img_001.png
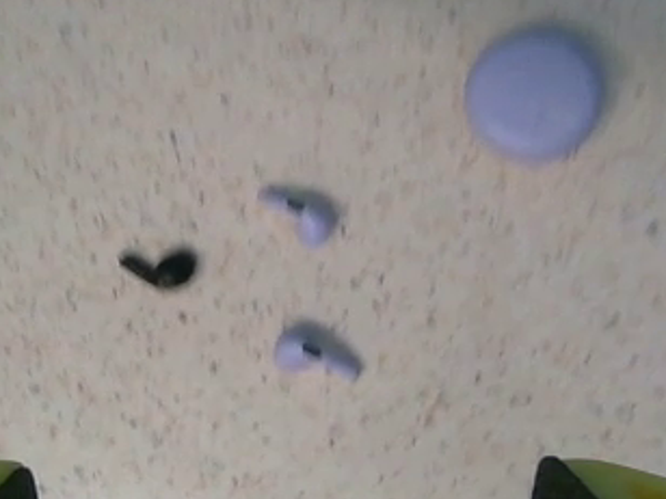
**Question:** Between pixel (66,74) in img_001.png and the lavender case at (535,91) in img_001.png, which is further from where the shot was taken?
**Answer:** pixel (66,74) in img_001.png

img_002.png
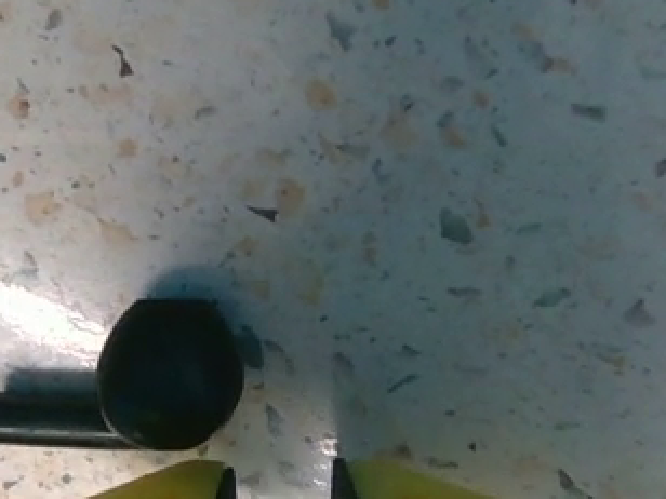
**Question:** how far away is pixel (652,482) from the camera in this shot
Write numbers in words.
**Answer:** ten centimetres

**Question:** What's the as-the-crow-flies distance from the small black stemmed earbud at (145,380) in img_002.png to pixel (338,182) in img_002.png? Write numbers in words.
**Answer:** three centimetres

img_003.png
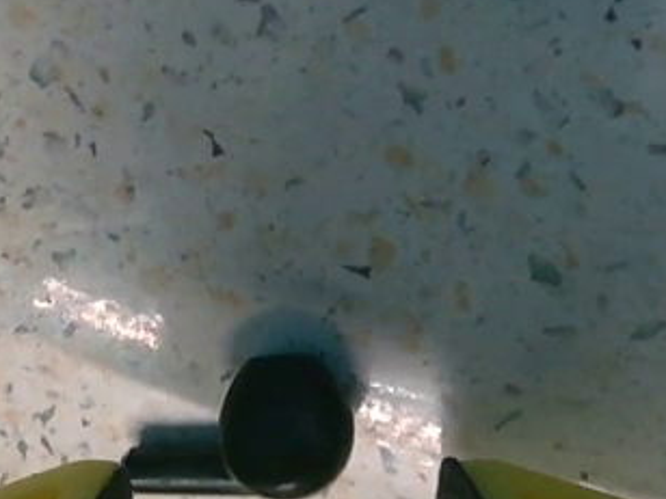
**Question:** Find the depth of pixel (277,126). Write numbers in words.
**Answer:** nine centimetres

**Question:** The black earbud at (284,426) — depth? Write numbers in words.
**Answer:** ten centimetres

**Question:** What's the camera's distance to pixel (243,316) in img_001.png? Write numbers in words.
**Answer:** thirty-four centimetres

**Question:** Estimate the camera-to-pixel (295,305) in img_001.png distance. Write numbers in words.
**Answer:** thirty-three centimetres

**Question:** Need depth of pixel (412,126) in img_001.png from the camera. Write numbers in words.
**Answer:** thirty-three centimetres

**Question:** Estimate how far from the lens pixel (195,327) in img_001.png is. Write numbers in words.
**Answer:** thirty-four centimetres

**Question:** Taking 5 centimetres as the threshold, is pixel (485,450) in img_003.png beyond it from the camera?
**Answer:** yes

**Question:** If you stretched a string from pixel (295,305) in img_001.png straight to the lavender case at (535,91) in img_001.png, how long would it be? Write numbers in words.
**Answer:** twelve centimetres

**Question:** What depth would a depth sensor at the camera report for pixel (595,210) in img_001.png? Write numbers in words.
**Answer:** thirty-two centimetres

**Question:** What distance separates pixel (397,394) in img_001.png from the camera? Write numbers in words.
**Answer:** thirty-two centimetres

